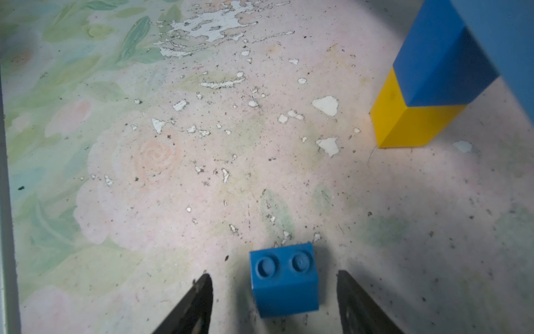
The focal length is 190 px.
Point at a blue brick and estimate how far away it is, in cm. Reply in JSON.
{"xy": [284, 277], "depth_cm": 8.8}
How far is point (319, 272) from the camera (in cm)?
11.3
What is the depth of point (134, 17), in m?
0.215
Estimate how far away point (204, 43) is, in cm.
19.2
